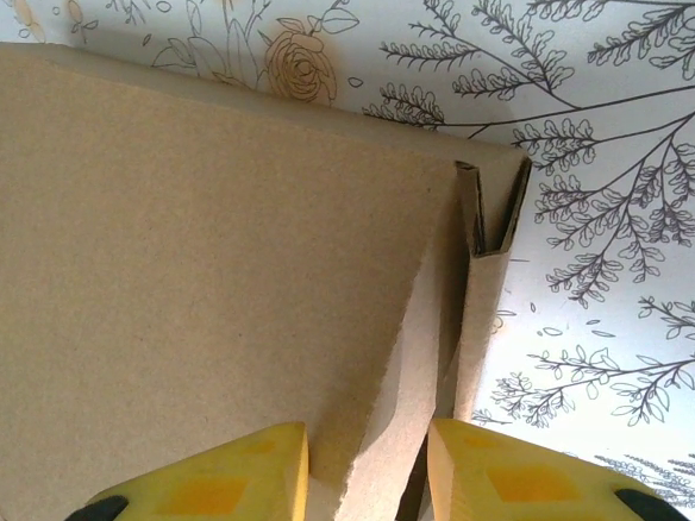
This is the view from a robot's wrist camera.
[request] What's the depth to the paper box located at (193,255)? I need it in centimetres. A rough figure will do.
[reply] approx. 12 centimetres
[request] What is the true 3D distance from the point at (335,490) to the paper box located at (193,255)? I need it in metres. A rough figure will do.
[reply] approx. 0.06 metres
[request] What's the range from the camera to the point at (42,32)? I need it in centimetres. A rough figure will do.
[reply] approx. 21 centimetres
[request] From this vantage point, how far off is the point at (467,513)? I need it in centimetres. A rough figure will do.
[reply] approx. 6 centimetres
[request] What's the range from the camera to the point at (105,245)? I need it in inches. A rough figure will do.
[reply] approx. 5 inches
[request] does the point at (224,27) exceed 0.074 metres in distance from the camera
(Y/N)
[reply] Y
